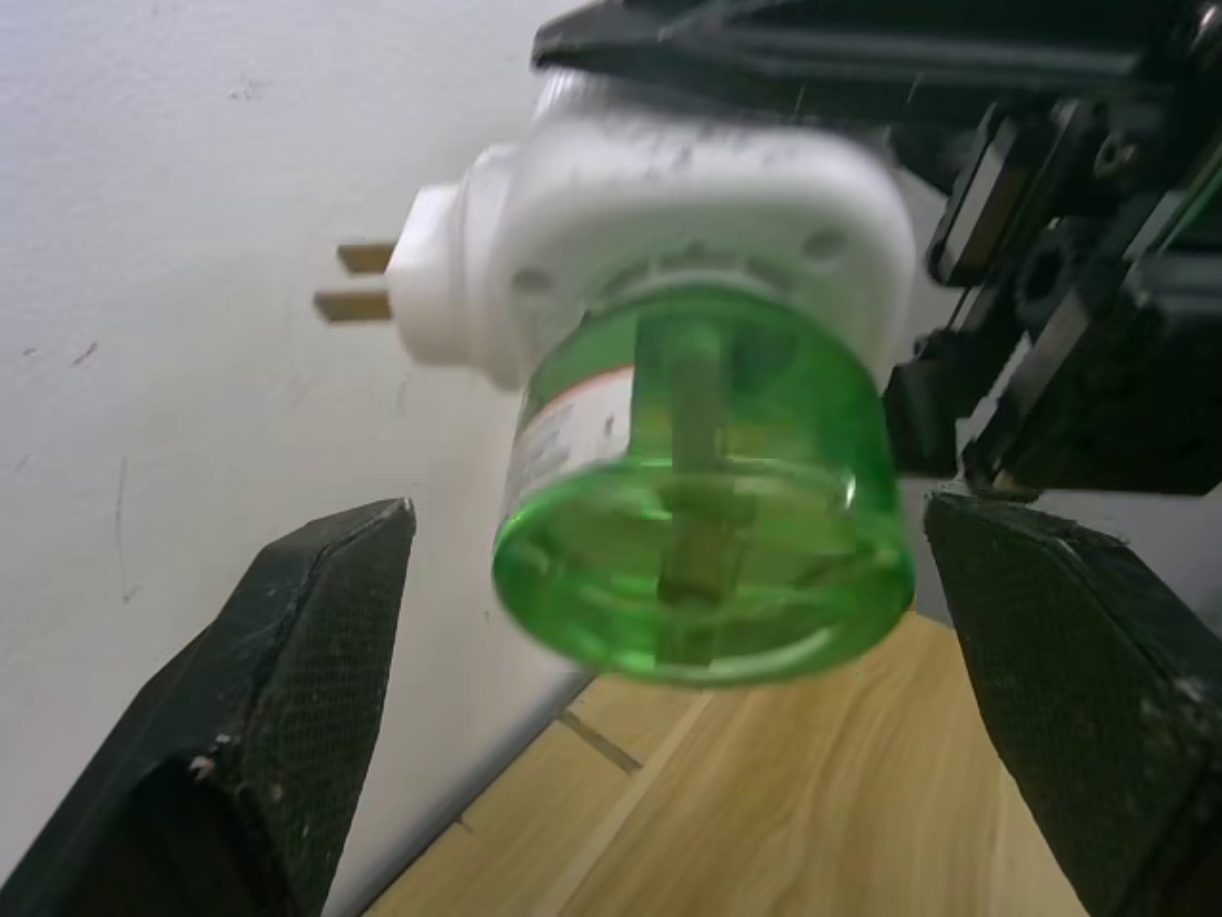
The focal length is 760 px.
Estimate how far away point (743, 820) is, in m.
0.303
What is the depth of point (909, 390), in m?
0.136
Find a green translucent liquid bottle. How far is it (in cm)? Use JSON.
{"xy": [701, 533], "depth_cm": 7.9}
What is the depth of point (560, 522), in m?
0.080
